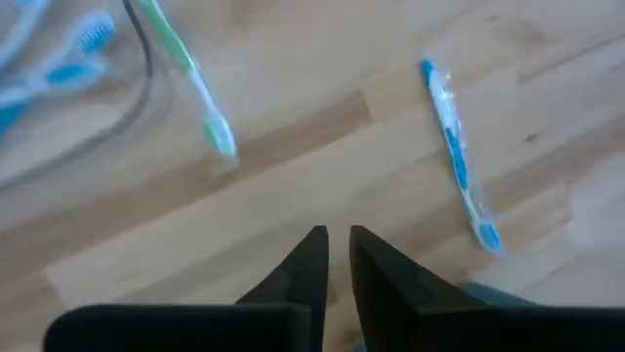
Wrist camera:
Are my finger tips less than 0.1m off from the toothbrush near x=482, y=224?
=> no
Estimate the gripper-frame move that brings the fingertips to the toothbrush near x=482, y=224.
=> right 0.148m, then down 0.086m, then forward 0.168m
